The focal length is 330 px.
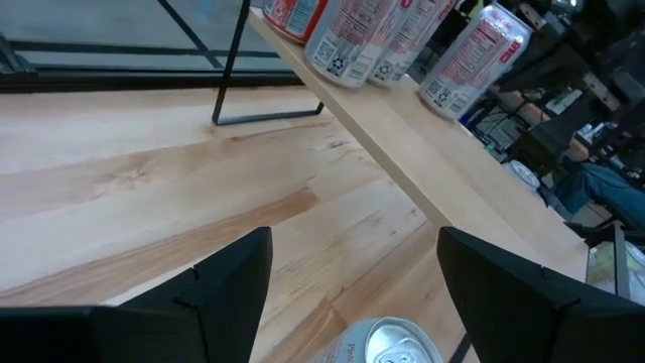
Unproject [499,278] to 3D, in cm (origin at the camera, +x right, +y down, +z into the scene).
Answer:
(4.0, 2.2, 7.4)

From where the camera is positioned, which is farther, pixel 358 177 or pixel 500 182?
pixel 358 177

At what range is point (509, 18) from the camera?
0.34 m

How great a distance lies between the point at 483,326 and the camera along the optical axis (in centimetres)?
8.1

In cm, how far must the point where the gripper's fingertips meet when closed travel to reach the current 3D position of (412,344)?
10.8

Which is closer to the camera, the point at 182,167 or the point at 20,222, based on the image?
the point at 20,222

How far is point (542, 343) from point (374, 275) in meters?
0.33

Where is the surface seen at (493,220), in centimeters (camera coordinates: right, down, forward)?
(14.7, 3.4, 28.4)

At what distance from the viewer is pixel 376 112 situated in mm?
310

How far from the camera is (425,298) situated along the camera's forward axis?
0.39 m

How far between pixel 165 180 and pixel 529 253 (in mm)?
345

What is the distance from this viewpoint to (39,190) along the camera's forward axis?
0.866 ft

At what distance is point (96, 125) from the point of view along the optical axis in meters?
0.33

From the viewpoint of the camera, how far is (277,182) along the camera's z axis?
1.328 feet

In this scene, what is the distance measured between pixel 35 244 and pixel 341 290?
26.1 centimetres

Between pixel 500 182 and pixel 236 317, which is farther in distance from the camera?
pixel 500 182

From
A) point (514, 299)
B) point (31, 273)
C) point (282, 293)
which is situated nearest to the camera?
point (514, 299)

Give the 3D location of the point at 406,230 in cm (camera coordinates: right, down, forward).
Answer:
(11.5, 6.9, 46.3)

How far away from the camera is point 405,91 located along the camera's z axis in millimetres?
388

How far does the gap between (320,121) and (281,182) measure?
18.6 centimetres

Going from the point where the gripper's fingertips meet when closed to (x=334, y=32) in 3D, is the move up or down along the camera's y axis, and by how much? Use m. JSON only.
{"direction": "up", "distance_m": 0.142}

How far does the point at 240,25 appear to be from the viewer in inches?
12.78

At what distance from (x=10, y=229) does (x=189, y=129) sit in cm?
19.7

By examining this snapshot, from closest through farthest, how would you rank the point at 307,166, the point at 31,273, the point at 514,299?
the point at 514,299 < the point at 31,273 < the point at 307,166

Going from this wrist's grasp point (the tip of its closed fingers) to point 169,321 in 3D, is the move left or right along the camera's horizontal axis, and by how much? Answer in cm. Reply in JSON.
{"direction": "left", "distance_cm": 3.4}

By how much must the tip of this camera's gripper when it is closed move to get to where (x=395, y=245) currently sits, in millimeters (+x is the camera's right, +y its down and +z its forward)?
(82, 65, 320)
